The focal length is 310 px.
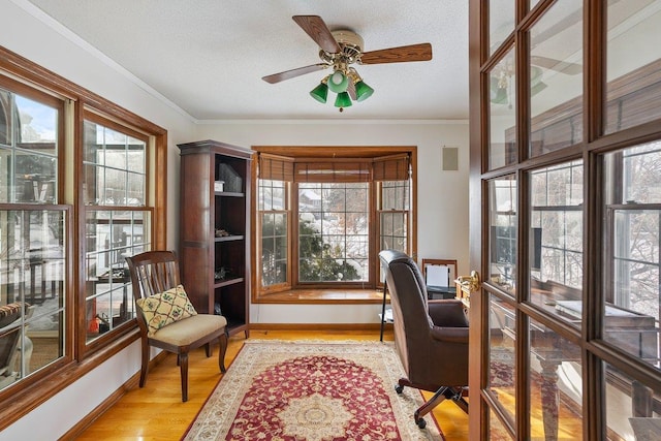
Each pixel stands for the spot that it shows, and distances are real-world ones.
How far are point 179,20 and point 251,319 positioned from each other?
294 centimetres

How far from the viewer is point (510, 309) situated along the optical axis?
78 centimetres

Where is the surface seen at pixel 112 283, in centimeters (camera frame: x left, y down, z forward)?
(173, 50, 244)

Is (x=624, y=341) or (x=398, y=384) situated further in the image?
(x=398, y=384)

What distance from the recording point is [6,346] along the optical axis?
5.32 feet

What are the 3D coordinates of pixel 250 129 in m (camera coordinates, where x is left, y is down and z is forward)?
(0.93, -1.06, 3.59)

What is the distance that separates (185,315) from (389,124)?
2.88 m

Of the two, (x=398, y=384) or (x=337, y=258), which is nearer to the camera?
(x=398, y=384)

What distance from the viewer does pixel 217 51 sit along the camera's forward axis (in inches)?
83.3

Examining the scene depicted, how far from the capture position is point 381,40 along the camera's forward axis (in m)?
1.99

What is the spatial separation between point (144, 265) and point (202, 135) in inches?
68.5

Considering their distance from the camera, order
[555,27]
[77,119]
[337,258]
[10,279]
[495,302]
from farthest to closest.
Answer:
[337,258], [77,119], [10,279], [495,302], [555,27]

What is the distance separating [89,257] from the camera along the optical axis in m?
2.22

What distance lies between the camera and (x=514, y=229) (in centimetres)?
77

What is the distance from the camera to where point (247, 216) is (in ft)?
11.1

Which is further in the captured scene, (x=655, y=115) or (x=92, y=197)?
(x=92, y=197)

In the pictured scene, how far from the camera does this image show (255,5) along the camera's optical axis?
65.2 inches

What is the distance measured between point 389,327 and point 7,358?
313cm

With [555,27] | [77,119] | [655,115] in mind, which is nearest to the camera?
[655,115]

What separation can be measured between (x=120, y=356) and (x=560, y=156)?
2.94 metres

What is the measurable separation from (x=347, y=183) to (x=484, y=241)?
3.12 metres

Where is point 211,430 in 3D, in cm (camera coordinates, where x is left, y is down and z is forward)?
(75, 131, 193)

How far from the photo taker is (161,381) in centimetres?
252
